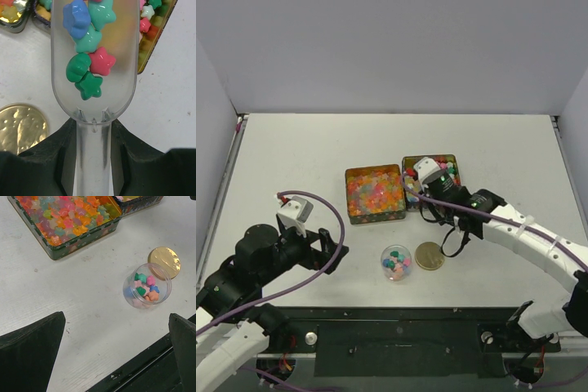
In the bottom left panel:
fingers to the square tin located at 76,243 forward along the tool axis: 0.210 meters
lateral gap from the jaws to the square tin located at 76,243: left: 0.084 meters
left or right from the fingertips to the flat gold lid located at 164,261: right
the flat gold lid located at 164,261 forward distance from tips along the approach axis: 0.250 meters
